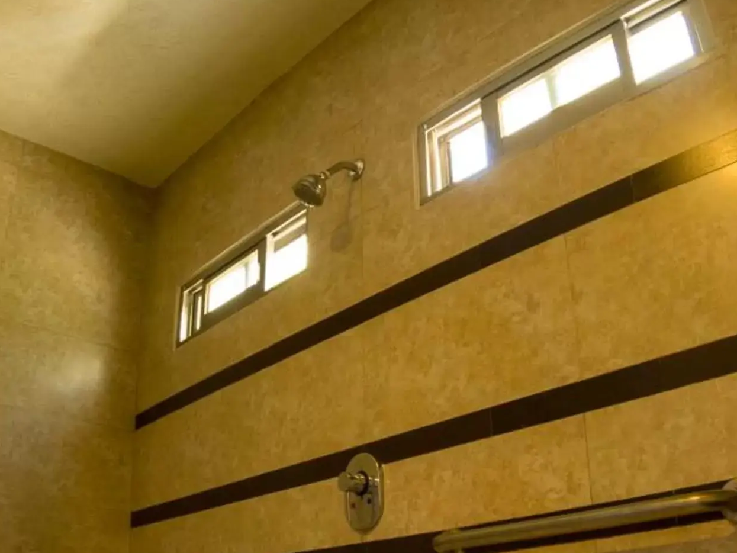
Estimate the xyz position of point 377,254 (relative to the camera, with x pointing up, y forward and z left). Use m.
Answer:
(0.04, 2.04, -0.03)

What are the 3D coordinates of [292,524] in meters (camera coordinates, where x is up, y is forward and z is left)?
(-0.72, 1.98, 0.22)

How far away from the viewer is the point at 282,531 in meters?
2.01

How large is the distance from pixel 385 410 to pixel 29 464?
1.54 metres

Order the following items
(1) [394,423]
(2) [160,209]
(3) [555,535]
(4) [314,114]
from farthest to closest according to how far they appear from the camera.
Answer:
(2) [160,209], (4) [314,114], (1) [394,423], (3) [555,535]

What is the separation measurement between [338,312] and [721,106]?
3.59ft

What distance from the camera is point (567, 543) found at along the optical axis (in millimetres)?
1330

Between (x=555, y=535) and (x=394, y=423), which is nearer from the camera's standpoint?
(x=555, y=535)

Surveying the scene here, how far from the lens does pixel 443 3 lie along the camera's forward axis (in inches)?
87.4

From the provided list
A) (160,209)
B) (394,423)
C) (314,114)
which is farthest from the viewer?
(160,209)

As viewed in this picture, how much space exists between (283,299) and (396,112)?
653 mm

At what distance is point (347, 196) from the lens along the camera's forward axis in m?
2.23

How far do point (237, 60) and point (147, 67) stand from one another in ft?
1.03

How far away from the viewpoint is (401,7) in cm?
235

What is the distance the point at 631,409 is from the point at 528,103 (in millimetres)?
899

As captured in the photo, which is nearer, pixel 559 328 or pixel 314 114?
pixel 559 328

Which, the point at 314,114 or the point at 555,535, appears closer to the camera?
the point at 555,535

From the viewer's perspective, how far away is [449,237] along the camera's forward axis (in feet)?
6.10

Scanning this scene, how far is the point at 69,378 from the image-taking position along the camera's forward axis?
2.83 m

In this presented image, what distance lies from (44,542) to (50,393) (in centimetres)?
56

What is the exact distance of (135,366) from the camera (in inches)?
118

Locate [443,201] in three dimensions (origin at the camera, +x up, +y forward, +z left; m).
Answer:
(0.17, 1.92, -0.20)

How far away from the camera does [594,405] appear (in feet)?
4.61
